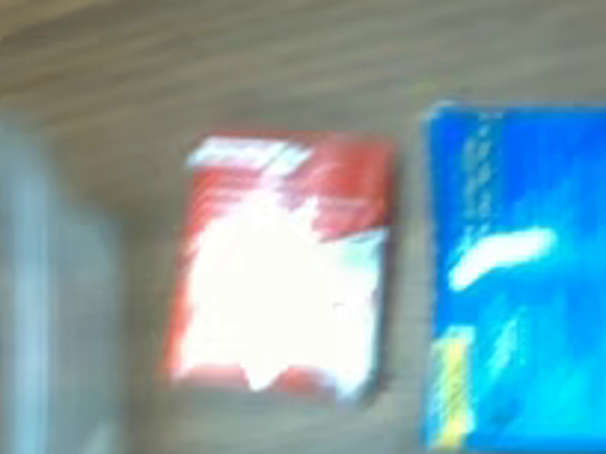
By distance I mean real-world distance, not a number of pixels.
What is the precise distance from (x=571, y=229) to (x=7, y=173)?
0.22 m

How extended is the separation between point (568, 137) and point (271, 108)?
0.11m

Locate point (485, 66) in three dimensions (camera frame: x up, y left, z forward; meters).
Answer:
(0.061, -0.069, 0.365)

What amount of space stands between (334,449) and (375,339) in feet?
0.14

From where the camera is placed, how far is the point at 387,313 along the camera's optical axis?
354 millimetres

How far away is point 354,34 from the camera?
37.6cm

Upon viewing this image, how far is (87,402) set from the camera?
34.5 cm

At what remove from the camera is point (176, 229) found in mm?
373

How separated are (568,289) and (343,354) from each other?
0.251ft

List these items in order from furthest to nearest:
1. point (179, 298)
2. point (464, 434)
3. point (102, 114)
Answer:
1. point (102, 114)
2. point (179, 298)
3. point (464, 434)

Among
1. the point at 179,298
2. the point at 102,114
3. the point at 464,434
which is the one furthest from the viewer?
the point at 102,114

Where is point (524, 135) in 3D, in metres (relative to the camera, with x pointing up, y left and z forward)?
(0.032, -0.075, 0.329)

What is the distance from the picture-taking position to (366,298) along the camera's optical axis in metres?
0.32

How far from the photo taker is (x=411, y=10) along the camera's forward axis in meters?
0.37

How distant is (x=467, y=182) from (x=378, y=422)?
91 millimetres

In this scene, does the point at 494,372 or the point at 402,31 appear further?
the point at 402,31

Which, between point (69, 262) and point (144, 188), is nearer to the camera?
point (69, 262)

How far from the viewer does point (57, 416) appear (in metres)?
0.33

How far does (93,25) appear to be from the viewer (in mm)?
396

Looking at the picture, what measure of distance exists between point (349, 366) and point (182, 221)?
94 mm

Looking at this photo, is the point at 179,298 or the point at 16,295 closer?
the point at 179,298

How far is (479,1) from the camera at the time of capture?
14.57 inches

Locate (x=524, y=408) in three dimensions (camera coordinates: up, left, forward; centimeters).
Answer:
(-5.7, -7.0, 31.1)
